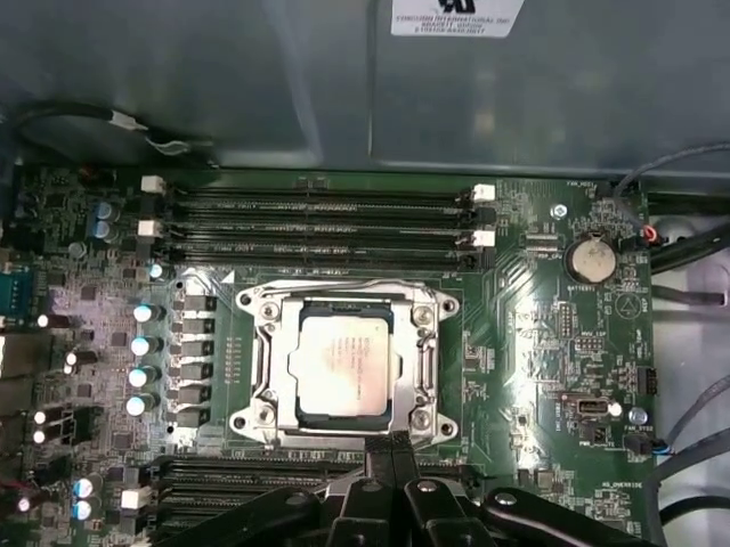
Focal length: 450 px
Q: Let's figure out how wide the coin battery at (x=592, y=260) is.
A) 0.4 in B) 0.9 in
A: B
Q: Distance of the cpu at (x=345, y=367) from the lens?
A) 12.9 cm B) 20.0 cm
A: B
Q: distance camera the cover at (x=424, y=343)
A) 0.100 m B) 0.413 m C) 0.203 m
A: C
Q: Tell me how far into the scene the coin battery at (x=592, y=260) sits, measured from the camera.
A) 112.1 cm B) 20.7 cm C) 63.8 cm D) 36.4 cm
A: B
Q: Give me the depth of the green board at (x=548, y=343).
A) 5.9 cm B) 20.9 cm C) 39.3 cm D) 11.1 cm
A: B
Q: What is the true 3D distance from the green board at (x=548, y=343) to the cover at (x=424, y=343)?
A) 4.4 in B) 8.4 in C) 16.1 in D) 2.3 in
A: D
